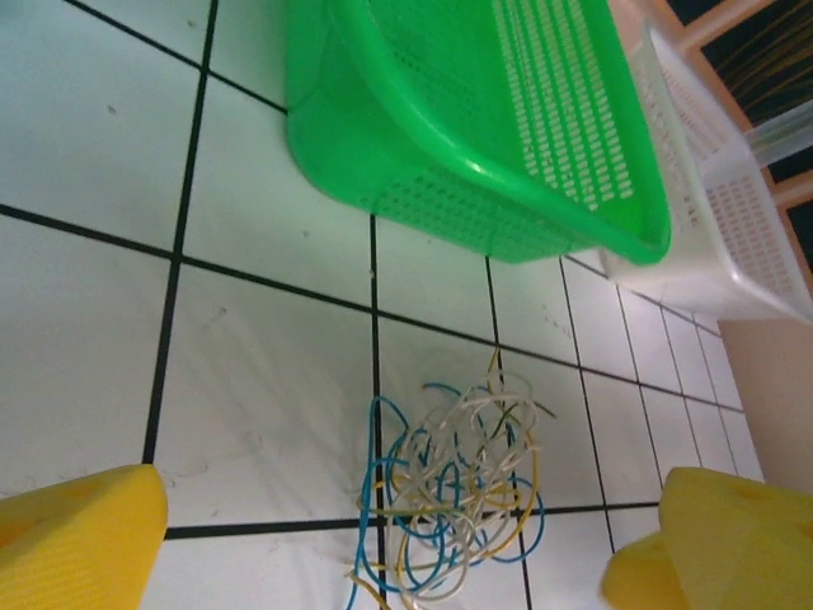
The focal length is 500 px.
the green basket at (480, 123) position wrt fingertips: 5.6 cm to the right; 2.7 cm up; 34.4 cm forward
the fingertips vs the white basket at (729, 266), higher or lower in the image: lower
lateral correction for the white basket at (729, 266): right
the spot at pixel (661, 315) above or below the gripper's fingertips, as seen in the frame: above
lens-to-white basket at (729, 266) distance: 37.1 cm
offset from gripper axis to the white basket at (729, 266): 23.9 cm to the right; 6.5 cm down
